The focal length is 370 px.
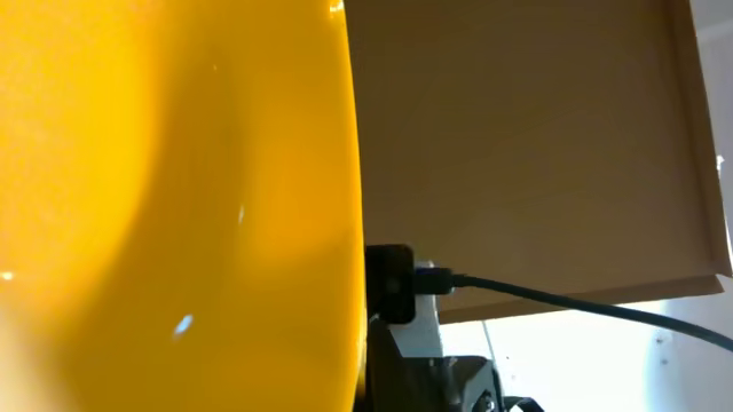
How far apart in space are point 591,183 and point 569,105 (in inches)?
4.94

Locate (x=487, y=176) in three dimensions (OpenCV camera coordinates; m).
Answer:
(0.197, -0.049, 0.612)

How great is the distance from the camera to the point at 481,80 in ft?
1.984

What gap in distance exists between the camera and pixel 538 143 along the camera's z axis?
23.21 inches

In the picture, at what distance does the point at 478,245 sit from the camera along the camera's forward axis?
0.621 metres

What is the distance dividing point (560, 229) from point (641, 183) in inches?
5.19

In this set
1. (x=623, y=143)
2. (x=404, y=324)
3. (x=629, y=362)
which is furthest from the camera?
(x=629, y=362)

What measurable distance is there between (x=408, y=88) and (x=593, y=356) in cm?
259.5

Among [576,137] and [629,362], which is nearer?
[576,137]

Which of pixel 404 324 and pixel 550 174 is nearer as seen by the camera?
pixel 404 324

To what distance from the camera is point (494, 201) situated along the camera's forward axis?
24.06 inches

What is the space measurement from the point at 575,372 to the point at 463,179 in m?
2.515

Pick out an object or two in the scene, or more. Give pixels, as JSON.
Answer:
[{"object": "cup", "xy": [172, 206]}, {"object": "black cable", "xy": [550, 294]}]

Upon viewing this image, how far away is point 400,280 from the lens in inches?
8.22

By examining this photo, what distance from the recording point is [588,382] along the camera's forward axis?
2464mm

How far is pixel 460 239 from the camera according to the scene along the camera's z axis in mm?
628

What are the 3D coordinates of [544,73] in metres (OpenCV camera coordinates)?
(0.278, -0.208, 0.580)

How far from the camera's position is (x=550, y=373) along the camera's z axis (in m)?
2.517
